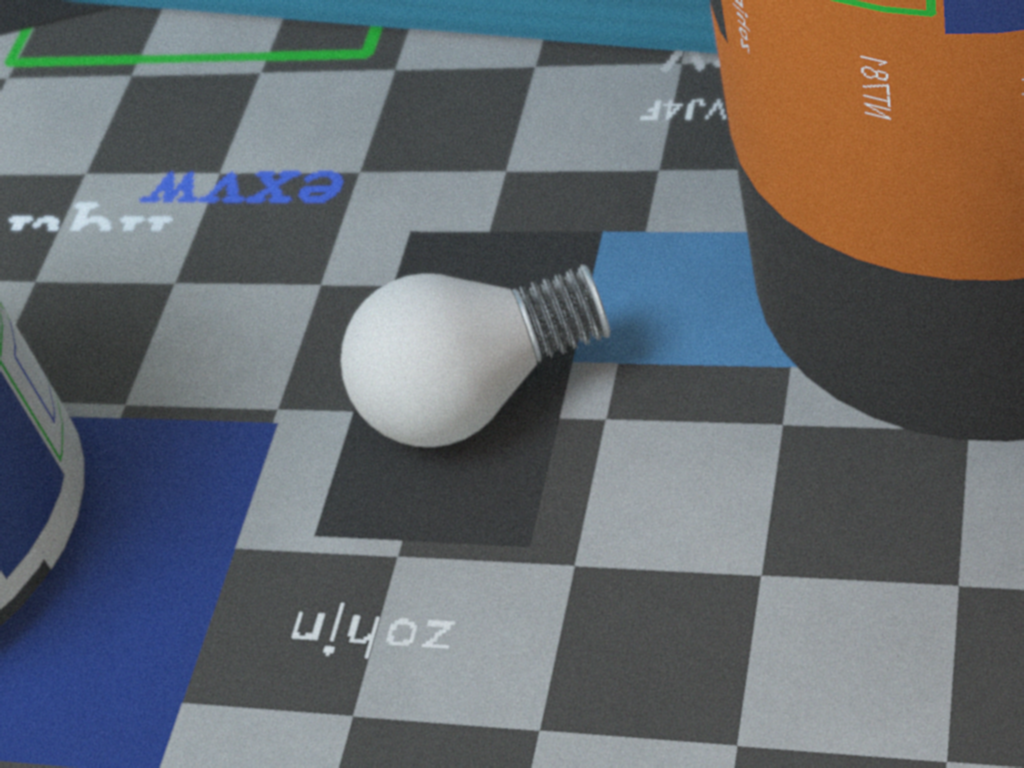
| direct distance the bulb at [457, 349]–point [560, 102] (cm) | 9.3 |
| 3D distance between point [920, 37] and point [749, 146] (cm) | 5.2 |
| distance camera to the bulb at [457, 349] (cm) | 32.8 |
